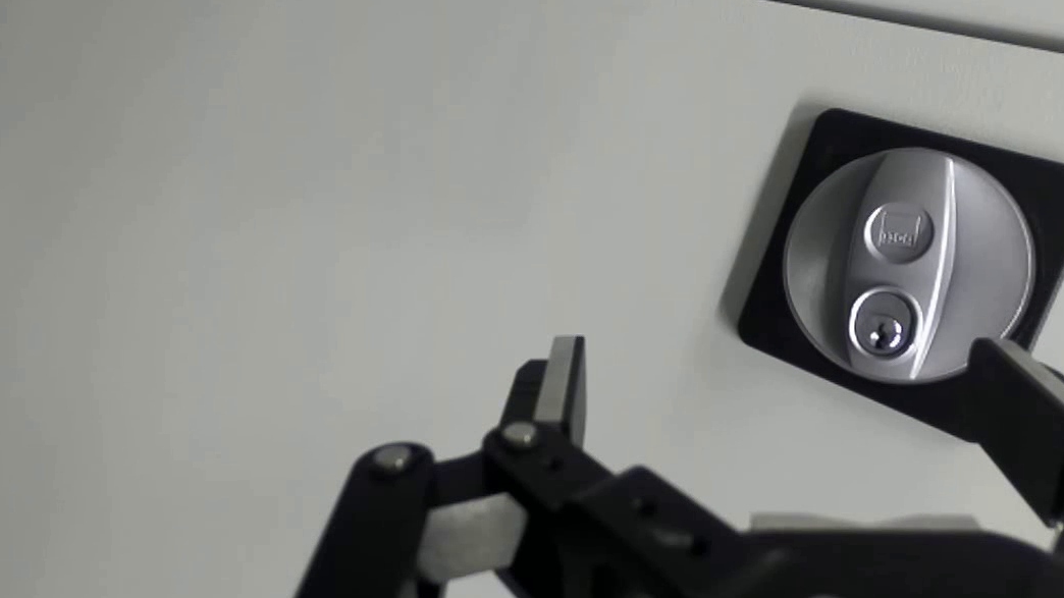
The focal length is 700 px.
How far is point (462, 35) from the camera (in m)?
0.328
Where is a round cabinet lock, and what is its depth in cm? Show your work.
Position in the image: (910, 249)
Edge pixels: (809, 338), (1004, 190)
Apparent span = √((1004 − 809)² + (338 − 190)²) = 245 px
Physical span ≈ 7.5 cm
Distance from the camera = focal length × physical span ÷ apparent span = 700 × 7.5 ÷ 245 = 21.4 cm
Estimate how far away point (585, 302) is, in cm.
28.3
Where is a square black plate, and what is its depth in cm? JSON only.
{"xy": [1055, 187], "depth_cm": 21.1}
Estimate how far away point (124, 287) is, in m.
0.434
